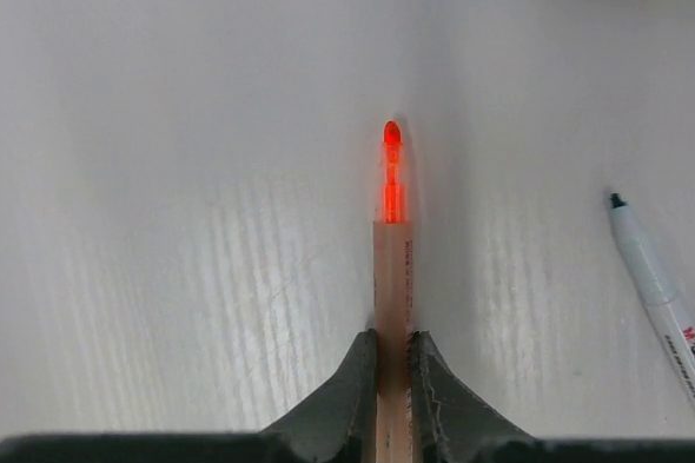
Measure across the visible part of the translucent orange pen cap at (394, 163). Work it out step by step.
Real size ≈ 2.7 cm
Opposite edges: (394, 121), (394, 223)
Size in pixels = 223 - 121 = 102 px
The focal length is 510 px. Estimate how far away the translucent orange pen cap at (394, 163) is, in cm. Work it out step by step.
Distance from the camera = focal length × real size / size in pixels = 510 × 2.7 / 102 = 13.5 cm
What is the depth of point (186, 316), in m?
0.152
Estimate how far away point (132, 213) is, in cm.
14.5
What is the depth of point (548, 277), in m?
0.145
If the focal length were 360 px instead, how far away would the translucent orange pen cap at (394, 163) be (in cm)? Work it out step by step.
Distance from the camera = focal length × real size / size in pixels = 360 × 2.7 / 102 = 9.5 cm
